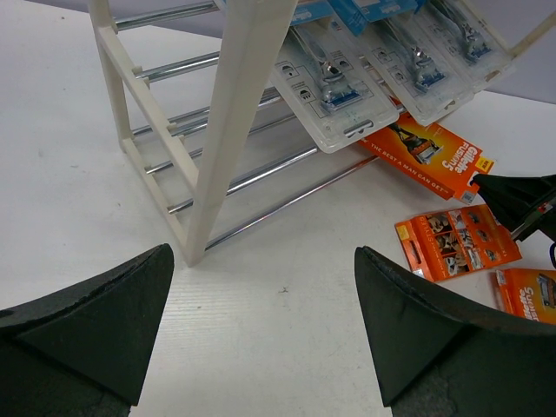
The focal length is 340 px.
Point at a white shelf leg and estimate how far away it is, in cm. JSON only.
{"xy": [257, 23], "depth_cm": 10.7}
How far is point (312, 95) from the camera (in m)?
0.300
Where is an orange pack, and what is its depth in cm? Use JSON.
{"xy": [450, 243], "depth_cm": 50.3}
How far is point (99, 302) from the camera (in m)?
0.086
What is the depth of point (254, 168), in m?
0.491
